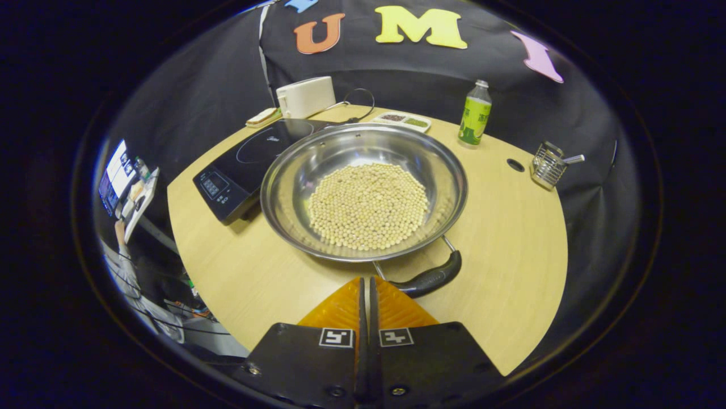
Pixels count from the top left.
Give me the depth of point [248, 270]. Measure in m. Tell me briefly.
The distance from the camera to point [248, 270] is 0.216 m.
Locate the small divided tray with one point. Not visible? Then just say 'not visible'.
[404, 120]
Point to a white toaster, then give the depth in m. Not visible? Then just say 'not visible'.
[305, 96], 0.467 m
